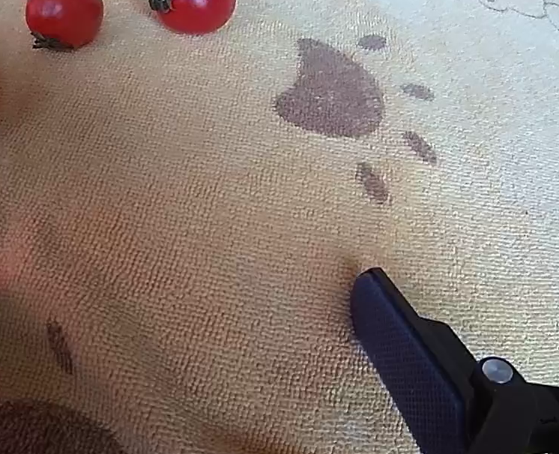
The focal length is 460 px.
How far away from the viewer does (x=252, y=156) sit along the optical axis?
138 millimetres

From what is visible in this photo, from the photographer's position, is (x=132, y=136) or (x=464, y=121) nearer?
(x=132, y=136)

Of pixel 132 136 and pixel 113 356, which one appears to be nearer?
pixel 113 356

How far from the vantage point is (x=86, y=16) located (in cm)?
13.2

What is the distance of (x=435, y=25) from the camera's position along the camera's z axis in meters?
0.191

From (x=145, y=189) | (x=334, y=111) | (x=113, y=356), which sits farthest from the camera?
(x=334, y=111)

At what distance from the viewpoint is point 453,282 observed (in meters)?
0.133

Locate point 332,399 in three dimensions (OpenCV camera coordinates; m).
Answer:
(0.015, 0.043, 0.111)

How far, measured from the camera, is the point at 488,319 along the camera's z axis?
0.130 m

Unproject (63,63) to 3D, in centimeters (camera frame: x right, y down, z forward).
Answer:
(-7.4, -5.6, 13.9)

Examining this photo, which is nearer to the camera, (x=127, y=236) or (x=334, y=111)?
(x=127, y=236)

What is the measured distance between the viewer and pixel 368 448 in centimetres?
10.7

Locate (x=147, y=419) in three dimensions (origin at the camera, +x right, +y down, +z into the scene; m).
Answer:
(-0.028, 0.046, 0.099)

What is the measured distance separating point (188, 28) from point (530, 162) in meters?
0.141

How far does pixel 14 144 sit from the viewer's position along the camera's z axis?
12.1 cm

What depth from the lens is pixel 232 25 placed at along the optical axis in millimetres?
163

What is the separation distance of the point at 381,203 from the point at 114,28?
11.4cm

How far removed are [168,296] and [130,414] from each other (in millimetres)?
32

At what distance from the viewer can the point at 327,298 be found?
0.123 metres

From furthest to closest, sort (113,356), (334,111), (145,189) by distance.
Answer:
(334,111), (145,189), (113,356)

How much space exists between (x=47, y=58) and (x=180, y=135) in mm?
59

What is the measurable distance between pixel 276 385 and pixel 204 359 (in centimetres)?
1.9

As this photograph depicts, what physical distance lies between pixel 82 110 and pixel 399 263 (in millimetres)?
108
